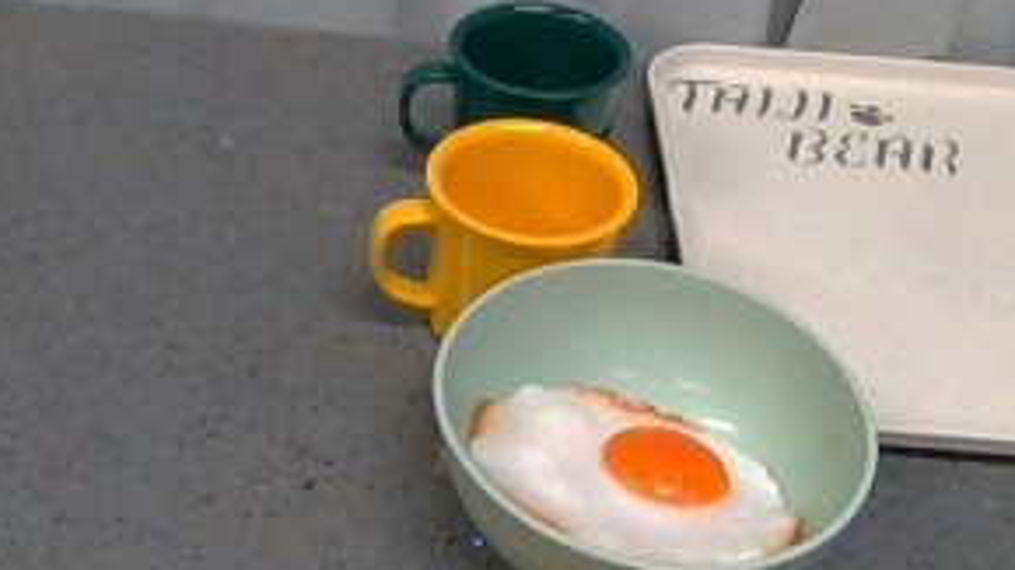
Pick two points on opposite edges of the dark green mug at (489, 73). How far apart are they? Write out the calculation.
True size ≈ 9.5 cm
Endpoints: (403, 80), (630, 62)
Apparent size = √((630 − 403)² + (80 − 62)²) = 228 px
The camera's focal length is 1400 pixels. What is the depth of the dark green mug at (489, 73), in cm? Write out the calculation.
Distance = focal length × true size / apparent size = 1400 × 9.5 / 228 = 58.3 cm
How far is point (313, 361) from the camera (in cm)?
51.5
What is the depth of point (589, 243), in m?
0.47
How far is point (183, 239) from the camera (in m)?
0.57
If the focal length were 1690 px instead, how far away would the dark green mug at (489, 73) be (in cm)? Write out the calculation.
Distance = focal length × true size / apparent size = 1690 × 9.5 / 228 = 70.4 cm
